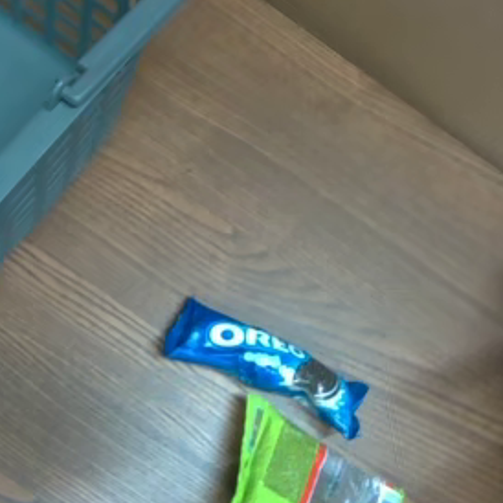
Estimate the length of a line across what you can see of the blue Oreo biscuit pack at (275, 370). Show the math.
Actual size ≈ 17.9 cm
Opposite edges: (173, 324), (357, 407)
Apparent size = √((357 - 173)² + (407 - 324)²) = 202 px
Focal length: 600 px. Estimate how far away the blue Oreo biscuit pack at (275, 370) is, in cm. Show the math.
Distance = focal length × actual size / apparent size = 600 × 17.9 / 202 = 53.2 cm
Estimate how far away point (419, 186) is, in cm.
67.0
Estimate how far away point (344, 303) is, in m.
0.60
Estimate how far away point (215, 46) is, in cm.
64.6
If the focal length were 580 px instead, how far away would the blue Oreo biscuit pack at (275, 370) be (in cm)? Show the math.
Distance = focal length × actual size / apparent size = 580 × 17.9 / 202 = 51.4 cm
